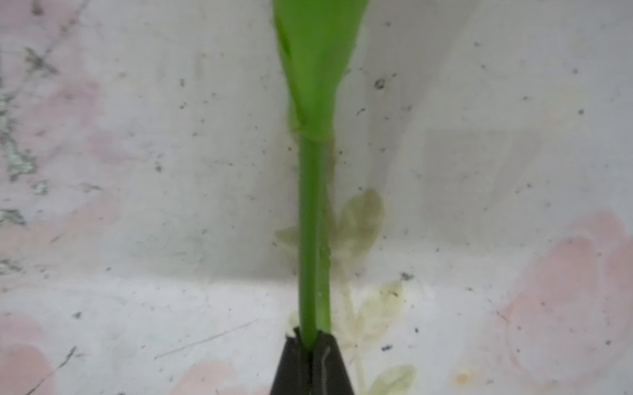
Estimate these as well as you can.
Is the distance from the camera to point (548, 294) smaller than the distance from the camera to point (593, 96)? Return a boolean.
false

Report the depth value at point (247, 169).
around 4 inches

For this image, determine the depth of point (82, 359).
around 5 inches

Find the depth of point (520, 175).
around 4 inches

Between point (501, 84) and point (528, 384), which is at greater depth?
point (528, 384)

